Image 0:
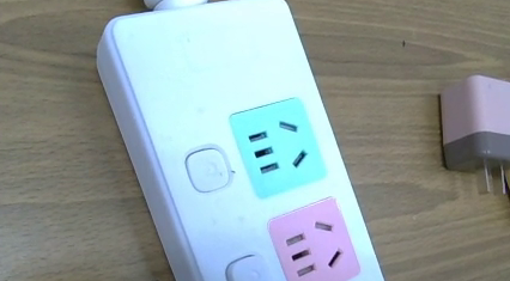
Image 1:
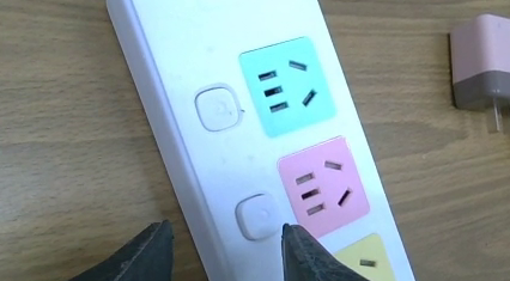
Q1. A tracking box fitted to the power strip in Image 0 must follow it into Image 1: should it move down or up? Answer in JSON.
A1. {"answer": "up"}

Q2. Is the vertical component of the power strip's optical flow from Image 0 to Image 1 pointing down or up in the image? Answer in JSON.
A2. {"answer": "up"}

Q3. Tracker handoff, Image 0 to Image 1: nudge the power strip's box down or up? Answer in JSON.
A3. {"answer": "up"}

